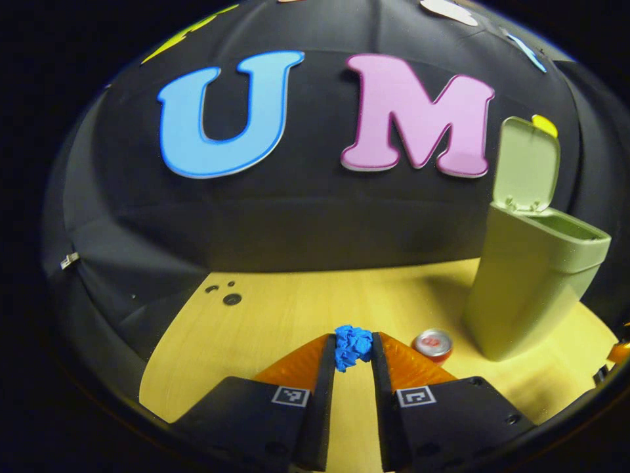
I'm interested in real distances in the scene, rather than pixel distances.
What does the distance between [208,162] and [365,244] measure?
424mm

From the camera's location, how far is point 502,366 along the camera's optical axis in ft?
0.62

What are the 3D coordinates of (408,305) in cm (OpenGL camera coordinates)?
(20.9, -18.1, -42.2)

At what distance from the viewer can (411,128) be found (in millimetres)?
331

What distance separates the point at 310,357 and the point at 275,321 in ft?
1.18

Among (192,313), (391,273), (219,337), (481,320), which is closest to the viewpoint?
(481,320)

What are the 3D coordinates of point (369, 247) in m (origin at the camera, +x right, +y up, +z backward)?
(0.134, -0.030, -0.507)

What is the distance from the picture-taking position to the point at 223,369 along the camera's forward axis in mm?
288

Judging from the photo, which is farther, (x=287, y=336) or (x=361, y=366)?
(x=287, y=336)

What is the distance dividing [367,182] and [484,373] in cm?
48.3

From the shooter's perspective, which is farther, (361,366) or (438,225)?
(438,225)

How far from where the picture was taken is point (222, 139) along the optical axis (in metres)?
0.36

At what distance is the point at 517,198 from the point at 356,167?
31.9cm

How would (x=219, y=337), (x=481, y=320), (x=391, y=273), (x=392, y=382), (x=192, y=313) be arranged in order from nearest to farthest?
(x=392, y=382), (x=481, y=320), (x=219, y=337), (x=192, y=313), (x=391, y=273)

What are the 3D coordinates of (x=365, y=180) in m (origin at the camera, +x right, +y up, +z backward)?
(0.100, 0.129, -0.403)

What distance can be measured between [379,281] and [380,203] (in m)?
0.24

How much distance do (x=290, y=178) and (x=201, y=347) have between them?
443 mm

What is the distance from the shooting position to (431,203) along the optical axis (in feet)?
1.36

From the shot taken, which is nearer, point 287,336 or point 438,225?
point 287,336

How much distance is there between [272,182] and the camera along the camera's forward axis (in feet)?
1.36

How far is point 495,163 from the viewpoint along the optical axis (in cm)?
32.8

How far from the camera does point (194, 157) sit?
375 millimetres

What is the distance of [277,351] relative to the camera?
33.9cm
